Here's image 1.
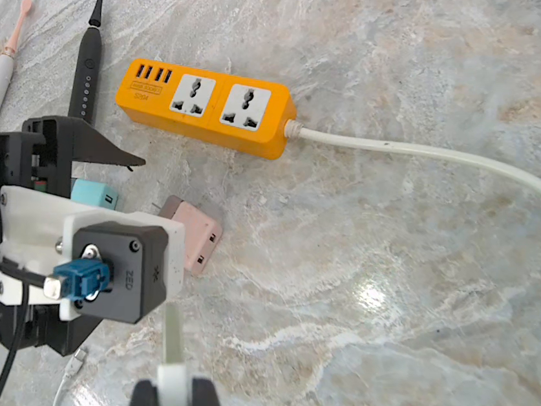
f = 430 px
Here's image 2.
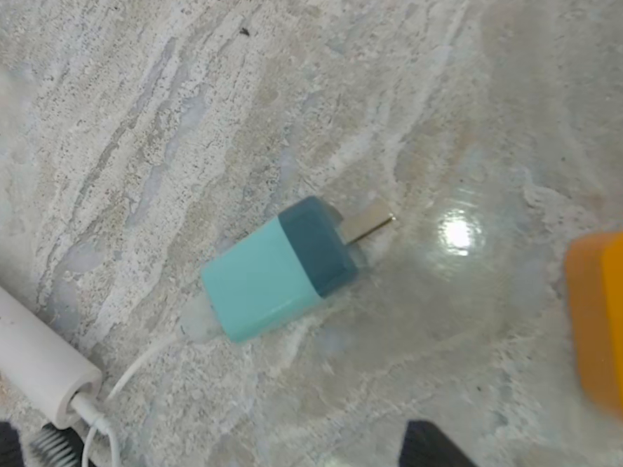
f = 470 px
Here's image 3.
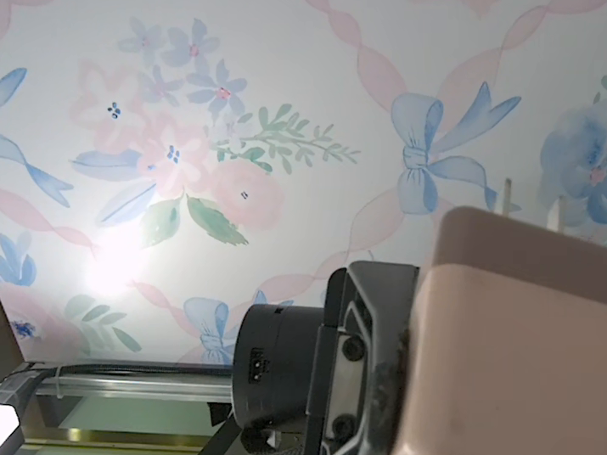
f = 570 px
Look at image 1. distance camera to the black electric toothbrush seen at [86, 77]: 0.406 m
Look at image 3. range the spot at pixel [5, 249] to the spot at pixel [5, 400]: 0.179 m
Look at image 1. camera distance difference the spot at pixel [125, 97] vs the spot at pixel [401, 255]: 0.052 m
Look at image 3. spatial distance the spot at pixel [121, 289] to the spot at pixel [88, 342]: 0.106 m
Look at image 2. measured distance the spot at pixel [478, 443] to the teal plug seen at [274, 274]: 0.082 m
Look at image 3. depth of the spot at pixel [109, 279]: 0.834 m
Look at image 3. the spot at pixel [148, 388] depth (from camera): 0.867 m
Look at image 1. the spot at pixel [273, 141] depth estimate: 0.336 m
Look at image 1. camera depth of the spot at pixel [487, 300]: 0.304 m
